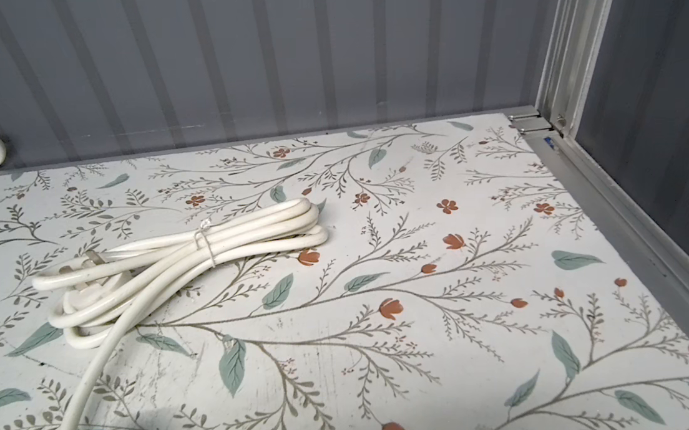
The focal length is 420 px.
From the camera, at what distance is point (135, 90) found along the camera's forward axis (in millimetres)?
448

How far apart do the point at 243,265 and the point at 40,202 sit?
215mm

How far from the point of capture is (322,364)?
23.6 cm

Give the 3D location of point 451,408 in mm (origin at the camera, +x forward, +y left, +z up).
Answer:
(208, -55, -94)

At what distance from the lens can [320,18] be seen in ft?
1.383

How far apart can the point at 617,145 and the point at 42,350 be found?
49.4cm

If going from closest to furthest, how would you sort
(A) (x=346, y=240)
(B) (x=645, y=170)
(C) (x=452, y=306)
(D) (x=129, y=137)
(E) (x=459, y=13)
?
(C) (x=452, y=306)
(A) (x=346, y=240)
(B) (x=645, y=170)
(E) (x=459, y=13)
(D) (x=129, y=137)

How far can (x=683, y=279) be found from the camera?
28.9 centimetres

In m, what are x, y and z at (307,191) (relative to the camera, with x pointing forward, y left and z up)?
(0.367, 0.030, 0.018)

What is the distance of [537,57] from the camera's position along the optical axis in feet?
1.507

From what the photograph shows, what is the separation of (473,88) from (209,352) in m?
0.380

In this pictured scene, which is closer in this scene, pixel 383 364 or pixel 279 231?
pixel 383 364

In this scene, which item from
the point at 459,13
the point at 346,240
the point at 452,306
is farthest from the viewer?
the point at 459,13

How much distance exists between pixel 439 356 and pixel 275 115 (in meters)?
0.326

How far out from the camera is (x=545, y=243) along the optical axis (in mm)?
290

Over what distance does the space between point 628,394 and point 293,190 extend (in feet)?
0.904

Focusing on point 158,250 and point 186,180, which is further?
point 186,180

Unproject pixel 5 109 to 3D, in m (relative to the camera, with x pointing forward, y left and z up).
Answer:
(0.450, 0.334, 0.097)

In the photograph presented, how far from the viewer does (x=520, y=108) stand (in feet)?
1.584

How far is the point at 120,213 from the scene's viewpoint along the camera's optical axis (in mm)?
369

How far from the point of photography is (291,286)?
0.286m

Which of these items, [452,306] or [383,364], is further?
[452,306]

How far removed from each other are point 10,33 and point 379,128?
1.127 feet
